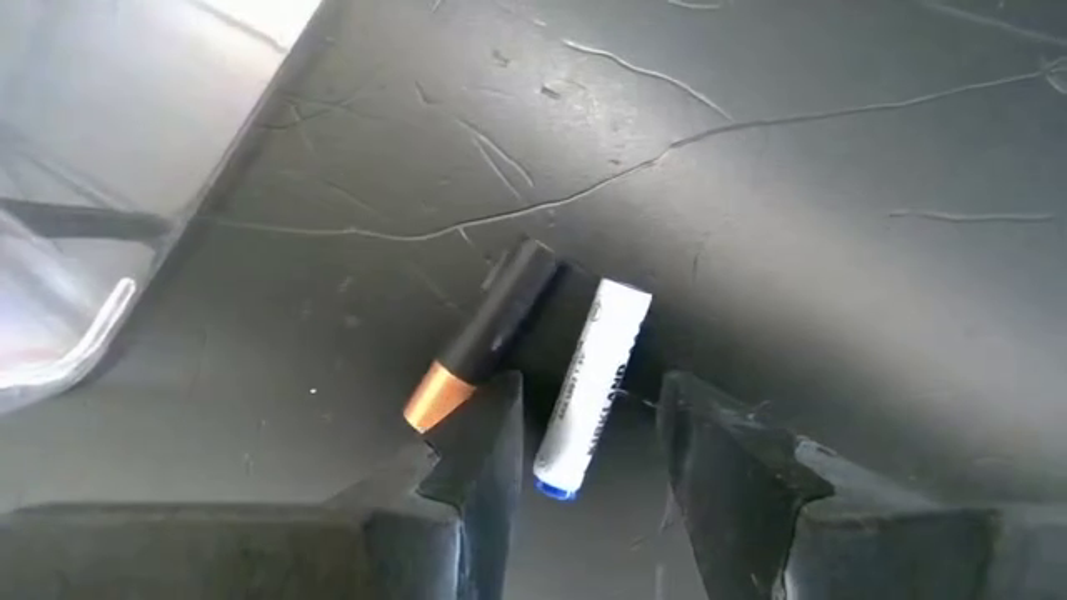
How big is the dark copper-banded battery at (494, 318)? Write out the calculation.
Actual size ≈ 4.3 cm
Opposite edges: (420, 430), (542, 247)
Size in the image = sqrt((542 - 420)^2 + (430 - 247)^2) = 220 px
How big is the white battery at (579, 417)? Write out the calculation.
Actual size ≈ 4.3 cm
Opposite edges: (551, 495), (628, 287)
Size in the image = sqrt((628 - 551)^2 + (495 - 287)^2) = 222 px
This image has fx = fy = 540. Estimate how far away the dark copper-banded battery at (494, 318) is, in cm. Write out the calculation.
Depth = focal length * actual size / size in the image = 540 * 4.3 / 220 = 10.6 cm
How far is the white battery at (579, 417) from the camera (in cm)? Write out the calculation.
Depth = focal length * actual size / size in the image = 540 * 4.3 / 222 = 10.5 cm
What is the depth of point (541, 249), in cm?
10.5
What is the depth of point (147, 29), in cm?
10.5
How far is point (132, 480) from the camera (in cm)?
11.4
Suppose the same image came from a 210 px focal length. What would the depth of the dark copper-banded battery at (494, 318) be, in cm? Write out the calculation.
Depth = focal length * actual size / size in the image = 210 * 4.3 / 220 = 4.1 cm
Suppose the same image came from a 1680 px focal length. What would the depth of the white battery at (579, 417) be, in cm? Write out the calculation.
Depth = focal length * actual size / size in the image = 1680 * 4.3 / 222 = 32.5 cm
